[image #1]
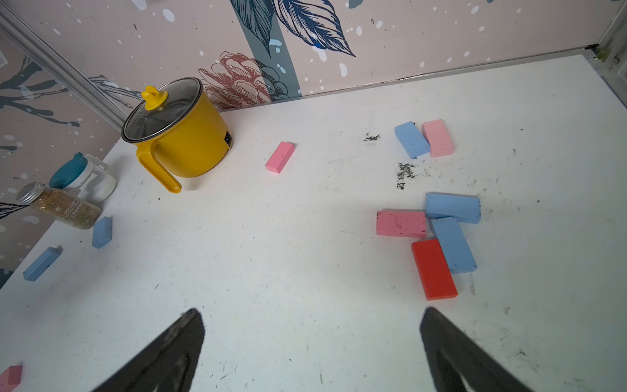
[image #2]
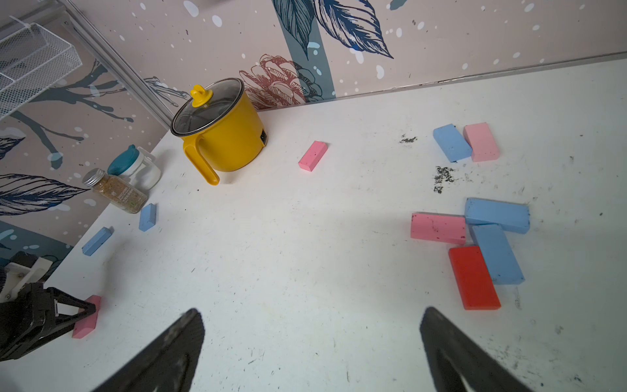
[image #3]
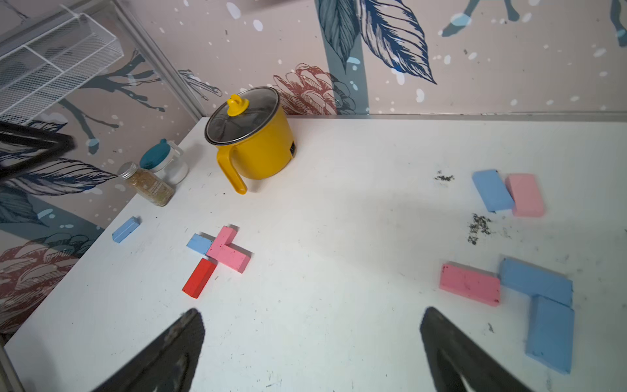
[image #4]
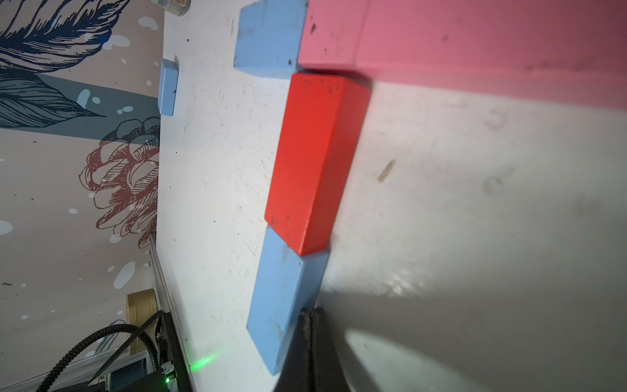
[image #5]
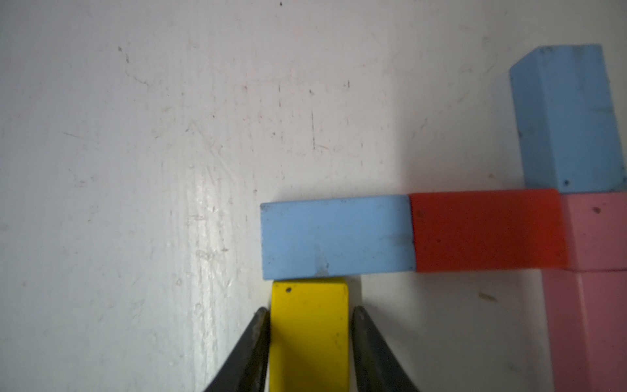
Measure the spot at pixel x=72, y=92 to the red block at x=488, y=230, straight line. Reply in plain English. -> Estimated: 20.1 cm.
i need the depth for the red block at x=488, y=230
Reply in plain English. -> About 8.9 cm.
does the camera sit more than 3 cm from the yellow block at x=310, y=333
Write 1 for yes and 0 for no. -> 1
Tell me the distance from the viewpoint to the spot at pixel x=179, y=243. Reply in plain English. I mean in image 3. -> Estimated at 48.0 cm.
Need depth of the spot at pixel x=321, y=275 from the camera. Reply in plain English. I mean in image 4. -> Looks like 9.4 cm.
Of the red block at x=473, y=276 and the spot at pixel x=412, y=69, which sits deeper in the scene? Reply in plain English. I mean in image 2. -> It's the spot at pixel x=412, y=69.
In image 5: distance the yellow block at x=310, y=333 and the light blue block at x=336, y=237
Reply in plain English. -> It comes to 3.5 cm.
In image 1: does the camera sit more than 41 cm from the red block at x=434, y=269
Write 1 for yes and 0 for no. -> 0
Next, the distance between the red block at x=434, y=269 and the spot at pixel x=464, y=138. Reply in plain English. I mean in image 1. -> approx 20.9 cm
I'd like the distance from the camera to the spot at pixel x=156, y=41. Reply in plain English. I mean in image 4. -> Estimated at 39.6 cm.
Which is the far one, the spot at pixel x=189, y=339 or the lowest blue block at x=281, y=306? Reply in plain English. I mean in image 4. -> The spot at pixel x=189, y=339 lies farther out.
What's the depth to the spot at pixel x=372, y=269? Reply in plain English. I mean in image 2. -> Somewhere near 29.0 cm.
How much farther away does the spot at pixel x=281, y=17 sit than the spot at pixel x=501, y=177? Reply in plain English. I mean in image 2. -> Estimated 17.1 cm.
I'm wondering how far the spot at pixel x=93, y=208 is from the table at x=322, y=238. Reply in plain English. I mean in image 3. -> Estimated: 67.6 cm.
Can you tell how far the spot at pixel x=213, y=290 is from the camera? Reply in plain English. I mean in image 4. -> The spot at pixel x=213, y=290 sits about 20.0 cm away.
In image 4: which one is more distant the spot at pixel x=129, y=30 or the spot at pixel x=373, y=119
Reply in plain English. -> The spot at pixel x=129, y=30 sits farther back.
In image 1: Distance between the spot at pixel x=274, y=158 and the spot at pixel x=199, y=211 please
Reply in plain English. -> It comes to 17.3 cm.
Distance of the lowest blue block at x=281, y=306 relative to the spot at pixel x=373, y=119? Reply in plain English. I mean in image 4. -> Straight line: 7.9 cm.
